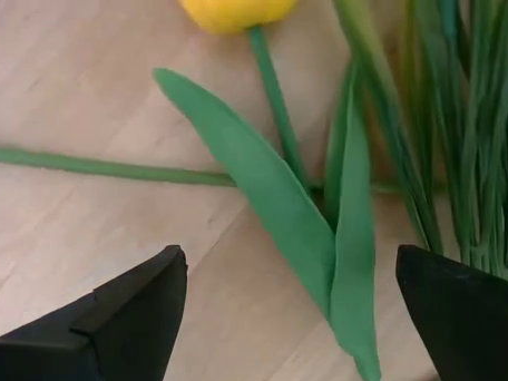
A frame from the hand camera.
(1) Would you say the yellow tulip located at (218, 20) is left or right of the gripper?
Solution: Left
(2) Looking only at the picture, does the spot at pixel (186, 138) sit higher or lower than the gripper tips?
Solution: Higher
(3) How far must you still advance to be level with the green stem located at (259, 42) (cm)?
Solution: Approx. 2.2 centimetres
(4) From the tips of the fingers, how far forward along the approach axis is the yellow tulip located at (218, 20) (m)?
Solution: Approx. 0.009 metres
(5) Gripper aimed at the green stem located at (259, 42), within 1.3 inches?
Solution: No
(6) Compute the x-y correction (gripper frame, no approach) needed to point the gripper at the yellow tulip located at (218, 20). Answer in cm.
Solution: Left 2.0 centimetres and up 6.8 centimetres
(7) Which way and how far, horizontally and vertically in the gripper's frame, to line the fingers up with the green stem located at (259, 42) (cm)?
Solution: Left 1.0 centimetres and up 6.4 centimetres
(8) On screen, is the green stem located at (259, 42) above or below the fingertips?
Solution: Above
